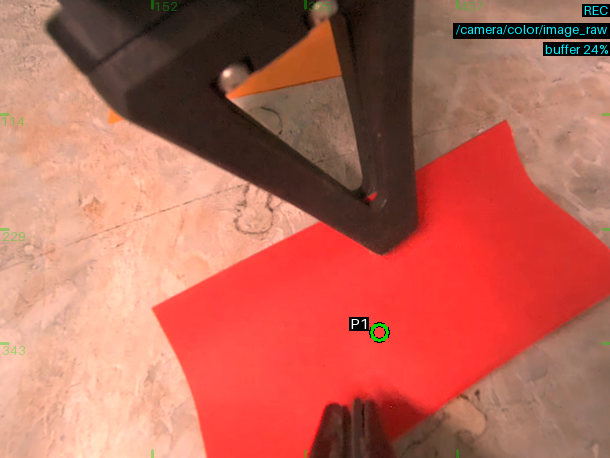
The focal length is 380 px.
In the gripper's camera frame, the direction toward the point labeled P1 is up.
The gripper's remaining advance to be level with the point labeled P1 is 2.1 cm.
